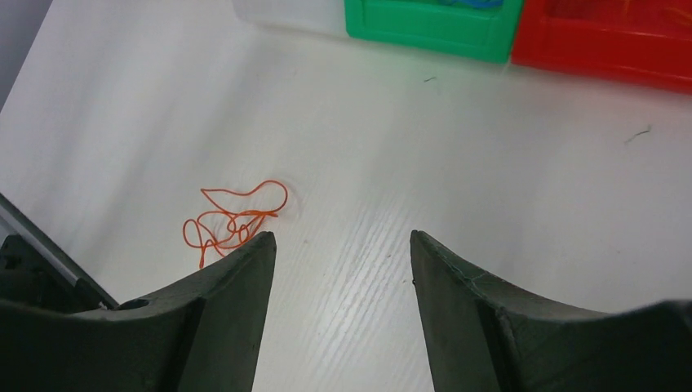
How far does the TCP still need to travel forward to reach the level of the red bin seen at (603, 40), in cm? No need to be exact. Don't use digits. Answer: Ten centimetres
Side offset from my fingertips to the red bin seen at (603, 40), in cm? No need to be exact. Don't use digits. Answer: Fourteen centimetres to the right
